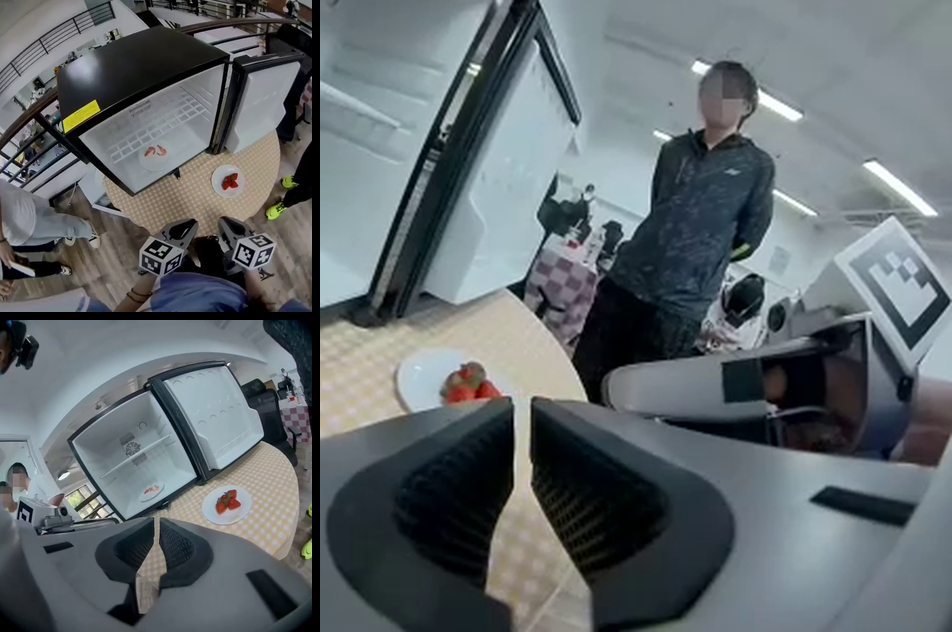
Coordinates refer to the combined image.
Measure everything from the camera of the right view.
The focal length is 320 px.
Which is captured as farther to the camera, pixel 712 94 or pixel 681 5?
pixel 681 5

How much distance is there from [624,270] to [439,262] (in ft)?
2.650

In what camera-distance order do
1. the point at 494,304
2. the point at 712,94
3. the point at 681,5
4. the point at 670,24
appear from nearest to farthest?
1. the point at 494,304
2. the point at 712,94
3. the point at 681,5
4. the point at 670,24

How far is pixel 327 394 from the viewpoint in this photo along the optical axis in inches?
8.51

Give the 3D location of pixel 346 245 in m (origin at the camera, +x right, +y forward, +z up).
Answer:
(-0.355, 0.281, 0.073)

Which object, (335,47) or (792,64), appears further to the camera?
(792,64)

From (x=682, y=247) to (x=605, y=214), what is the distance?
184.39 inches

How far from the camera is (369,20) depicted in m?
0.194

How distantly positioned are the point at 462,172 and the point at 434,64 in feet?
0.459

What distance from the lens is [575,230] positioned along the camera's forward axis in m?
2.496

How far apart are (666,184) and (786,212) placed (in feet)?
16.856

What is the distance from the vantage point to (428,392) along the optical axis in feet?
1.029

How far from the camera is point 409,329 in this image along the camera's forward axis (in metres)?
0.382

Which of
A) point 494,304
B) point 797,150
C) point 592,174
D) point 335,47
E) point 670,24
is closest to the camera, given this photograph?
point 335,47

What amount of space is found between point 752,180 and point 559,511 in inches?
42.86

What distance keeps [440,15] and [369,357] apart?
0.438 meters

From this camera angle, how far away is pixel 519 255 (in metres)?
0.597

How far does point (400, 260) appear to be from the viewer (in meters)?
0.315

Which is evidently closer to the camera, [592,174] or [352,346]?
[352,346]

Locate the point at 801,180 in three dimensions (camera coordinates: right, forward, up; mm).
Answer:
(2714, 4819, 1962)

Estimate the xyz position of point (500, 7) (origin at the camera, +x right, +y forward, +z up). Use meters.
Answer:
(-0.135, 0.244, 0.369)

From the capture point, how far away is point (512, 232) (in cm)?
55.2

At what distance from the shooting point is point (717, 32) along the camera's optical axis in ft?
9.273
